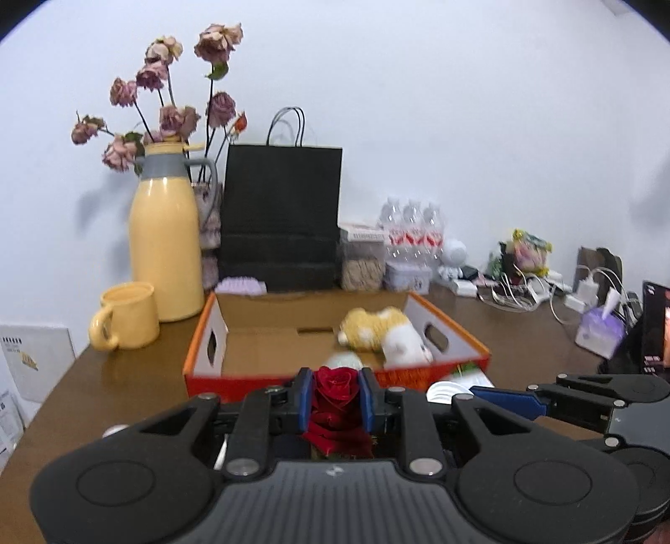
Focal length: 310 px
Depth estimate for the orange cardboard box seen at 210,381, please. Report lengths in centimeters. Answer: roughly 25.4 centimeters
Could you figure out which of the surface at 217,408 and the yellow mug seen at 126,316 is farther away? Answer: the yellow mug seen at 126,316
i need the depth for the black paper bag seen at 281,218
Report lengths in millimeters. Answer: roughly 650 millimeters
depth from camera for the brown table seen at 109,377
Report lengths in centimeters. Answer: roughly 32.8 centimeters
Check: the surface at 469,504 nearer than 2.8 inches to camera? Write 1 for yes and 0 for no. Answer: 1
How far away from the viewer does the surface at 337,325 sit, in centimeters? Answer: roughly 51.9 centimeters
